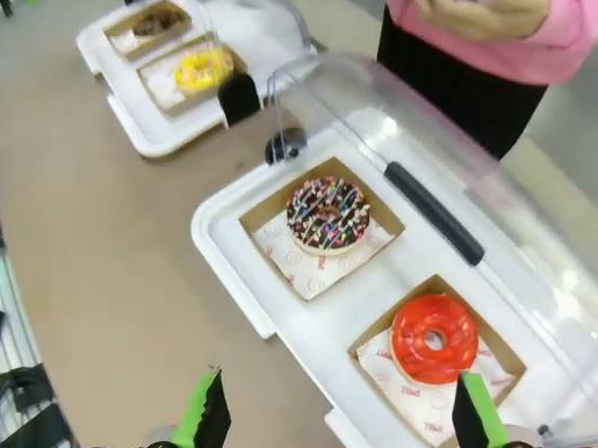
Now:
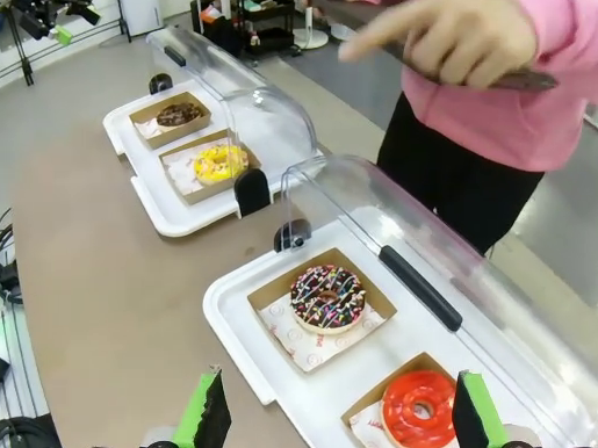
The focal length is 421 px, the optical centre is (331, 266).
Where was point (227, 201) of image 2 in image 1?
[211, 111]
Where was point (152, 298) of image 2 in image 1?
[137, 228]
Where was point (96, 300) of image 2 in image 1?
[79, 236]
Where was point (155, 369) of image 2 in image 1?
[145, 306]
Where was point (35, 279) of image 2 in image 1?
[15, 222]
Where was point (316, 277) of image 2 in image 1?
[314, 193]
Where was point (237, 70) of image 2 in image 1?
out of view
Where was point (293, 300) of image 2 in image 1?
[289, 219]
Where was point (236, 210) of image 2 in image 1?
[222, 120]
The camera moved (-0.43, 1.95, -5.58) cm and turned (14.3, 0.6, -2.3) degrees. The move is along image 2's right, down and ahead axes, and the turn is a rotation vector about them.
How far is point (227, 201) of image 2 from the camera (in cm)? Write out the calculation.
Match in image 1: (211, 111)
Lens distortion: too large to triangulate
Estimated depth: about 64.7 cm
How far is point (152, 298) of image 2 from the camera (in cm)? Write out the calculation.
Match in image 1: (137, 228)
Lens distortion: too large to triangulate
Estimated depth: about 54.8 cm
